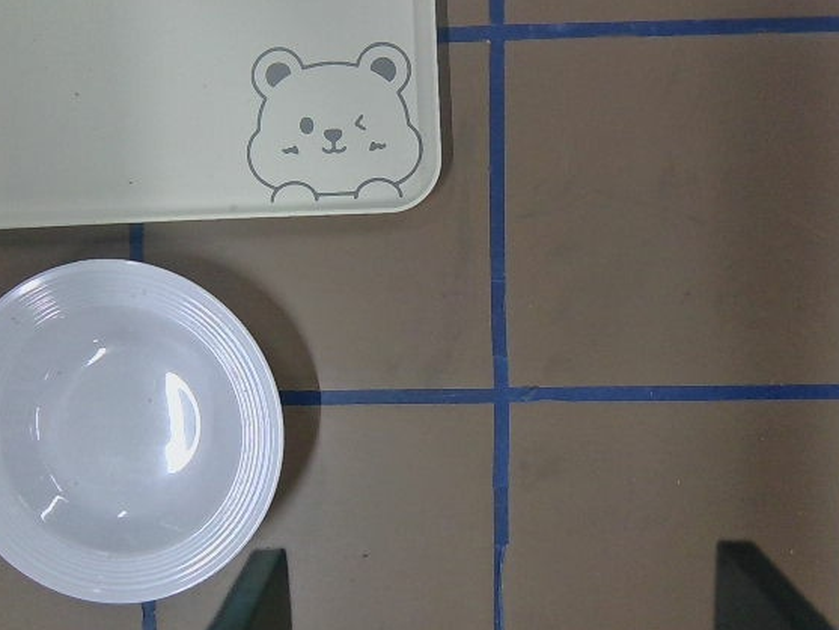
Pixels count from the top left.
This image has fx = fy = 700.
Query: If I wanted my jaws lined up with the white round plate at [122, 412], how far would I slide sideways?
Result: Left 0.232 metres
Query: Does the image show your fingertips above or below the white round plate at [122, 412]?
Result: Below
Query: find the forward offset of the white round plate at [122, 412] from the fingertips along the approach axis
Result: ~0.310 metres
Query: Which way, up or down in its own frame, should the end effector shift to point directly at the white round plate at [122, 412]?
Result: Down
